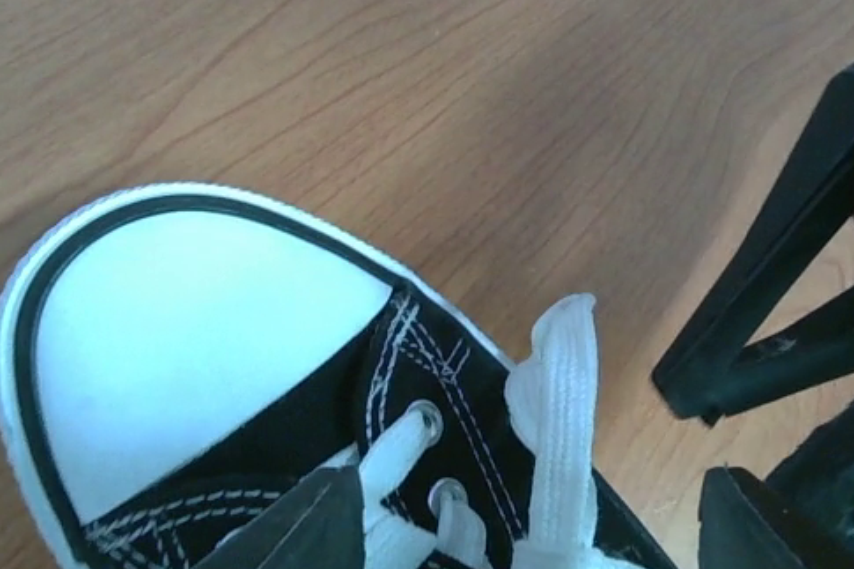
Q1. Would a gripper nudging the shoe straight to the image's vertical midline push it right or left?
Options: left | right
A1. right

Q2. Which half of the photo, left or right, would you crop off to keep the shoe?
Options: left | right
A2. right

